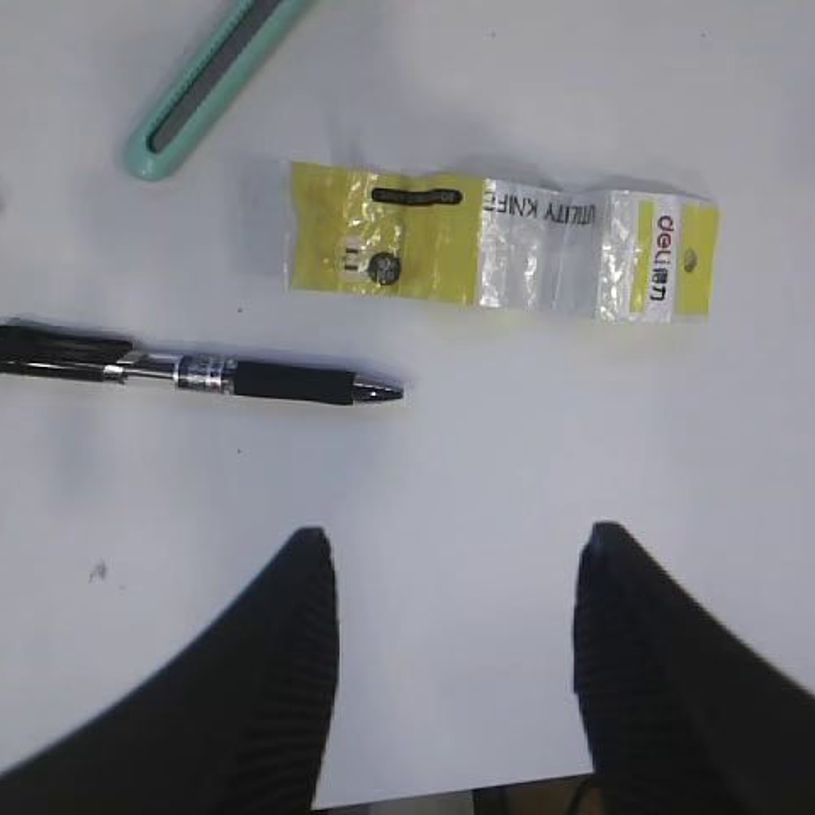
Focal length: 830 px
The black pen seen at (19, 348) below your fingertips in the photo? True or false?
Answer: False.
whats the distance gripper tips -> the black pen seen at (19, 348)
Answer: The fingertips are 20.5 cm from the black pen seen at (19, 348).
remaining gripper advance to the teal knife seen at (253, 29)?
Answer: 17.7 cm or so.
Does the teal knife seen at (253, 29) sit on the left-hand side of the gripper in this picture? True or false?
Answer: True.
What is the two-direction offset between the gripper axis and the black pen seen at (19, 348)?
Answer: The alignment correction needed for the black pen seen at (19, 348) in the tool frame is 13.4 cm left and 3.0 cm down.
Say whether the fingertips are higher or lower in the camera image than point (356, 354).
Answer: In the camera image, the fingertips appear lower than point (356, 354).
